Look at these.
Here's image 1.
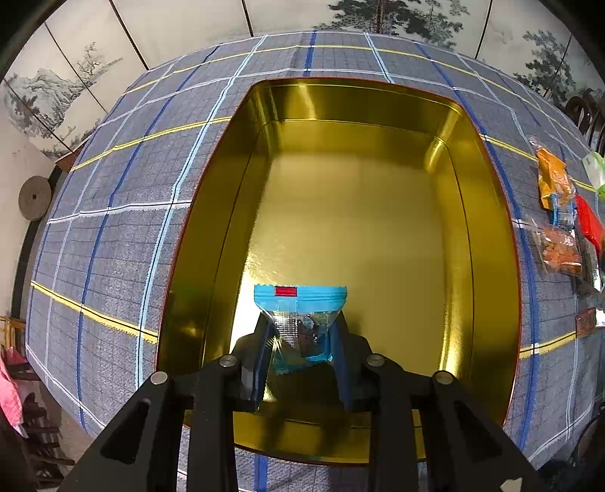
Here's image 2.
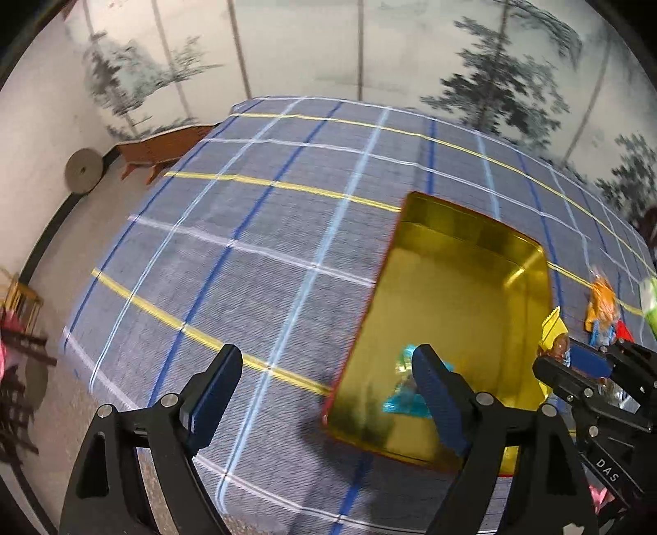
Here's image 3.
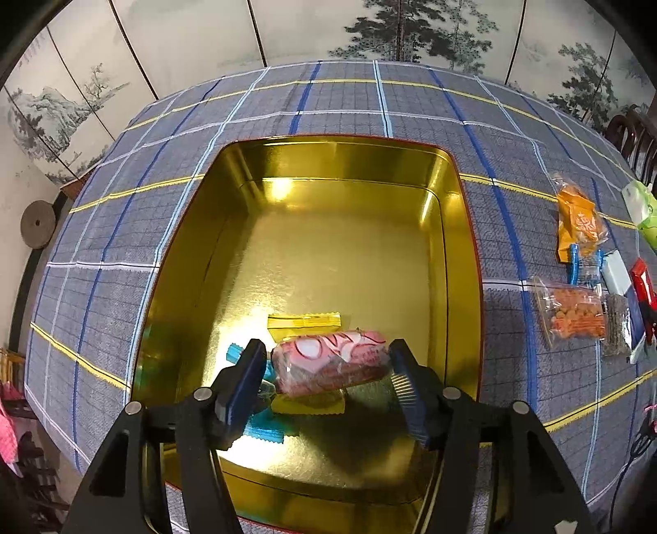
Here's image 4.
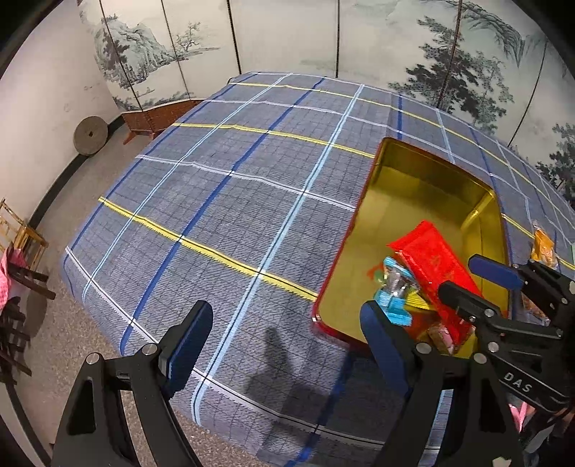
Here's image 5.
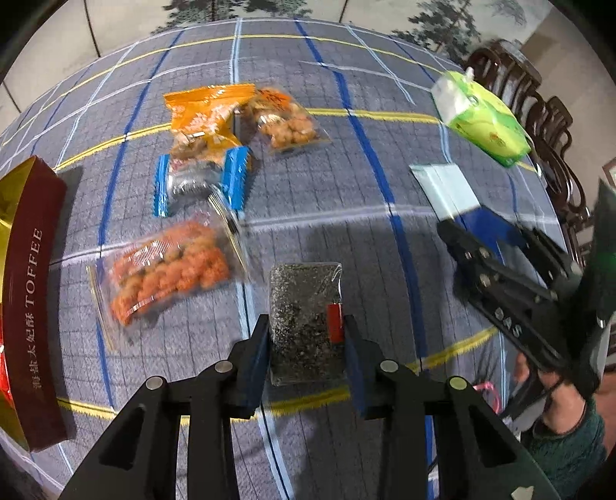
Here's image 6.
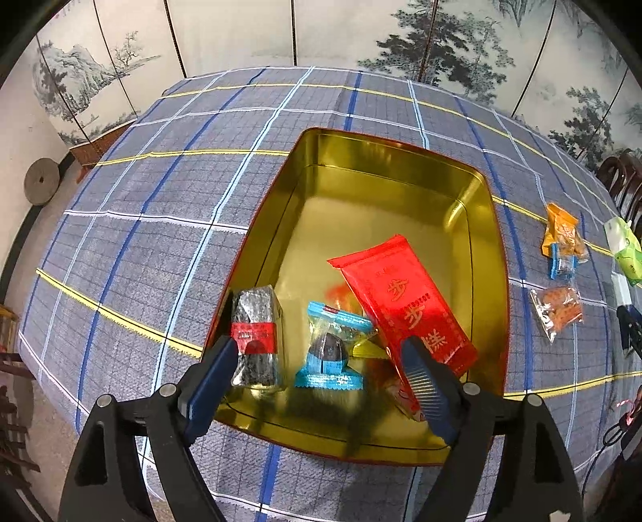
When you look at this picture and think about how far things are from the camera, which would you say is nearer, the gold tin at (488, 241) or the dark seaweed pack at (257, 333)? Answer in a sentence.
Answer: That's the dark seaweed pack.
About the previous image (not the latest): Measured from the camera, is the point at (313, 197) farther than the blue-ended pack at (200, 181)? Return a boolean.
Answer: true
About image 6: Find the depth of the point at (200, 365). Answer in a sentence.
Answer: It's 3.2 inches away.
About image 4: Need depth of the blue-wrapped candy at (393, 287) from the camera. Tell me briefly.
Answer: Depth: 6.5 inches.
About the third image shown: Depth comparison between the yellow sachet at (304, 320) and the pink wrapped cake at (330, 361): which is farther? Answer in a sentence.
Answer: It would be the yellow sachet.
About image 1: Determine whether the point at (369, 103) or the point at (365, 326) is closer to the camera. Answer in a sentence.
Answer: The closer one is the point at (365, 326).
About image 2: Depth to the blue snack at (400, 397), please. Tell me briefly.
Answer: Maybe 6.9 inches.
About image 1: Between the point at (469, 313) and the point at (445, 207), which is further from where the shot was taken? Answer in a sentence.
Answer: The farther one is the point at (445, 207).
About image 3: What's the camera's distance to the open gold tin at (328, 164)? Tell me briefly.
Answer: Maybe 7.3 inches.
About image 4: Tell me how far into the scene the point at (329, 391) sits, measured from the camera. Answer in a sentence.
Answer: That's 5.8 inches.
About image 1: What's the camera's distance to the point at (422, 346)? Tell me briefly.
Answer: Close to 4.8 inches.
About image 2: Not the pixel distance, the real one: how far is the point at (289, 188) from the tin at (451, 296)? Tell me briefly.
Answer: Straight line: 9.3 inches.
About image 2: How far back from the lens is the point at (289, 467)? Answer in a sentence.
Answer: The depth is 6.4 inches.
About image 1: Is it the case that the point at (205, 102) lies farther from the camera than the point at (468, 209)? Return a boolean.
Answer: true
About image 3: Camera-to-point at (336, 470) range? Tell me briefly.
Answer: Depth: 4.7 inches.
